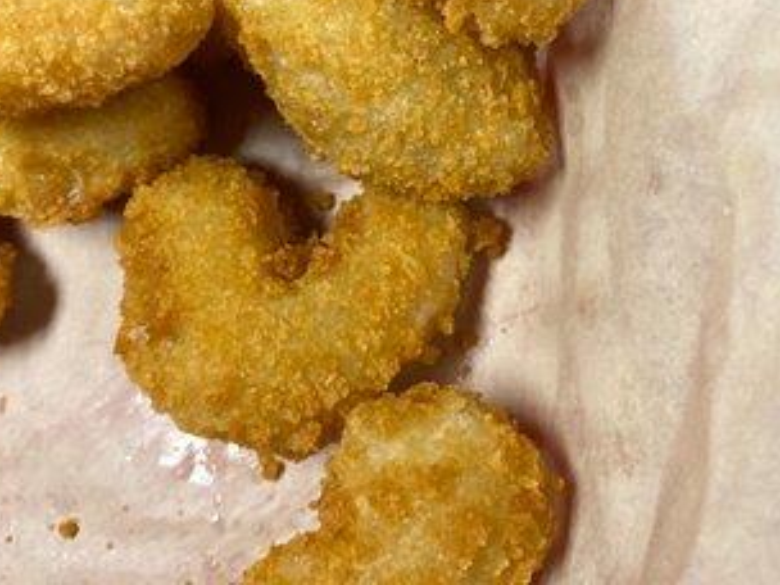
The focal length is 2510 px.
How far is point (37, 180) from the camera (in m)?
0.31
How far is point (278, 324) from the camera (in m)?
0.31
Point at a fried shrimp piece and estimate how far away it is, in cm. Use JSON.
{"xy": [280, 301], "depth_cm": 31.1}
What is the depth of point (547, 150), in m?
0.31
